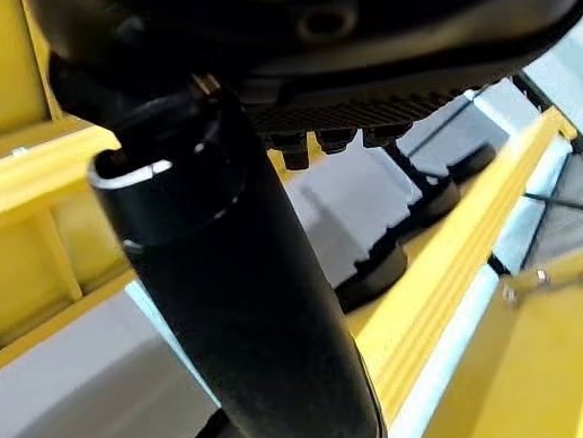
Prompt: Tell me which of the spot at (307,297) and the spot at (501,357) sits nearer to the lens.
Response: The spot at (307,297)

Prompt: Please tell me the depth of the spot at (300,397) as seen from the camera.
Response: 7.2 cm

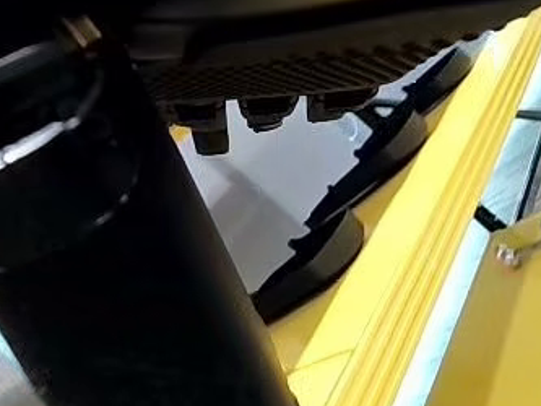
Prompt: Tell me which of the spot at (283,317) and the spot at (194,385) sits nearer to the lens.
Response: The spot at (194,385)

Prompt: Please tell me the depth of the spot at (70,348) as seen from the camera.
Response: 5.7 cm

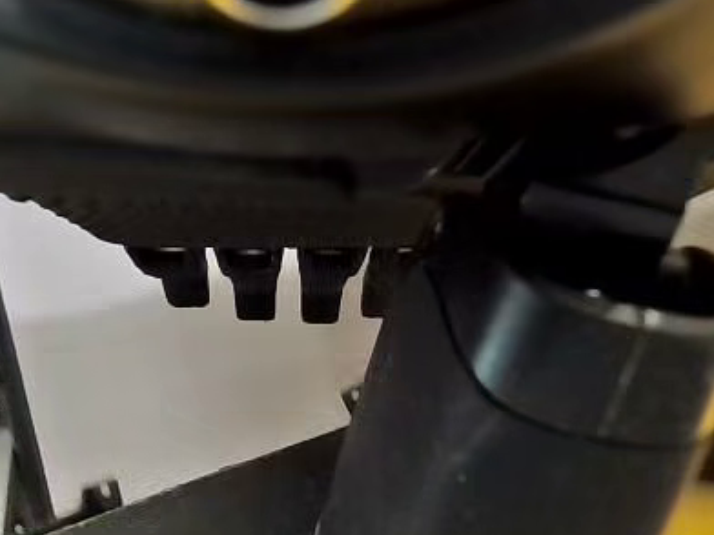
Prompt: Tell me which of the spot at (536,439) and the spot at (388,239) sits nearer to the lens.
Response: The spot at (536,439)

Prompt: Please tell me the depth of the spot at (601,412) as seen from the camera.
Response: 6.1 cm

